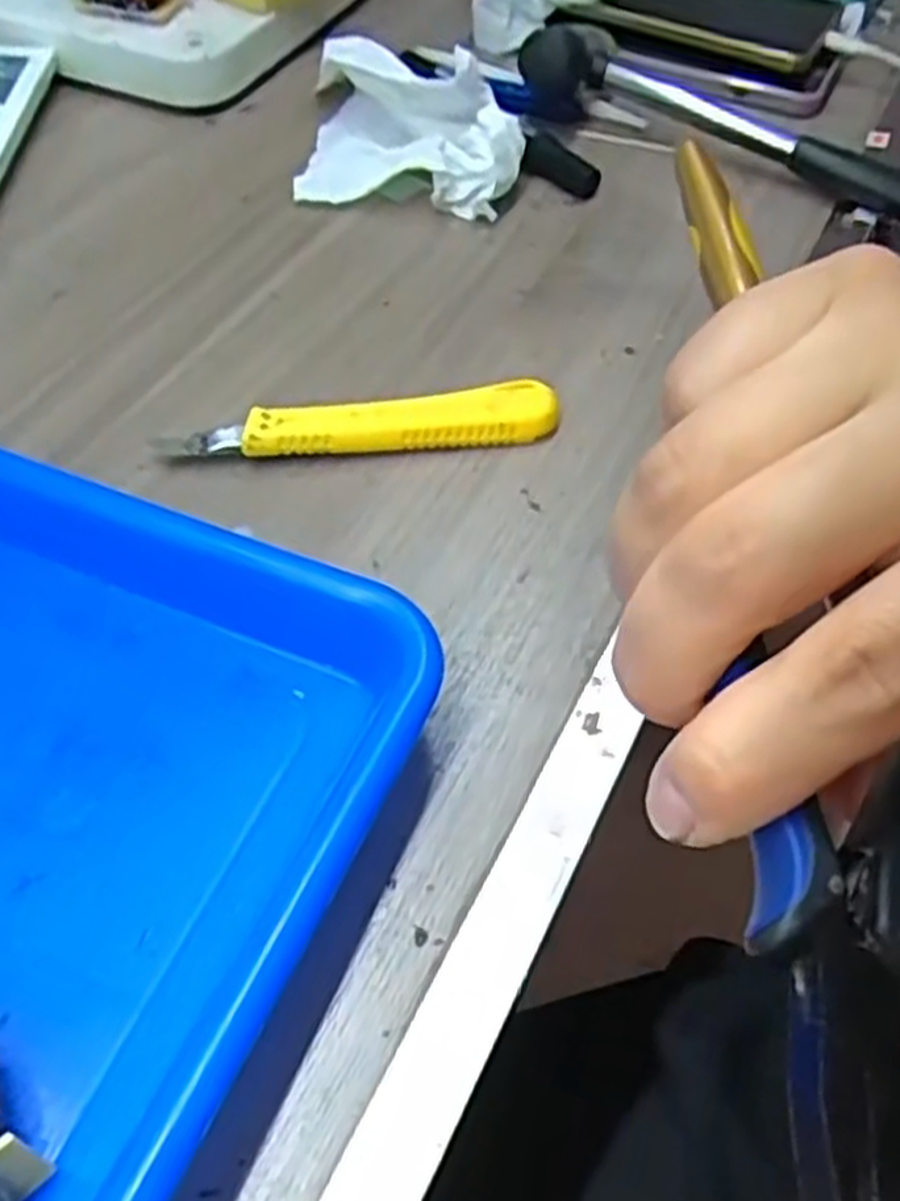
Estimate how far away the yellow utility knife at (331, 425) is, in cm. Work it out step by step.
Edges: (156, 451), (559, 407)
Actual span across the line of sight ≈ 14.3 cm
Apparent span = sqrt((559 - 156)^2 + (451 - 407)^2) = 405 px
Focal length ≈ 980 px
Depth = focal length * actual span / apparent span = 980 * 14.3 / 405 = 34.6 cm
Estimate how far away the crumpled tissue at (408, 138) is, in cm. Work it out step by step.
Edges: (293, 179), (518, 179)
Actual span across the line of sight ≈ 10.4 cm
Apparent span = 518 - 293 = 225 px
Depth = focal length * actual span / apparent span = 980 * 10.4 / 225 = 45.3 cm
